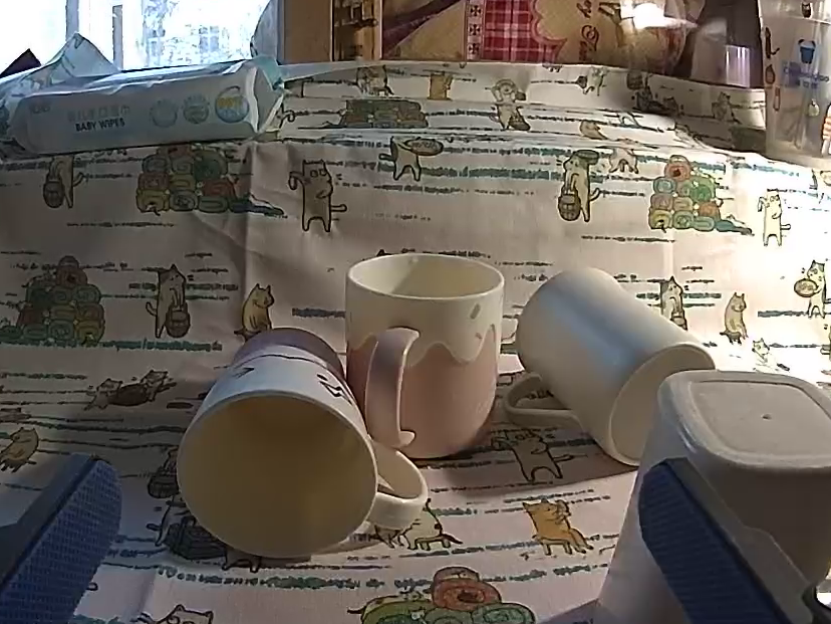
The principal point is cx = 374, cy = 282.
**Question:** pos of the lavender cup relative to cam, x right, y down, z forward, in centimeters
**Answer:** -3.8, 6.8, 22.9

**Question:** Roughly where is the upright pink mug relative to the camera, in centimeters? Use x right, y down, z forward for the axes and give x, y, z.
**Answer:** 2.3, 4.2, 29.0

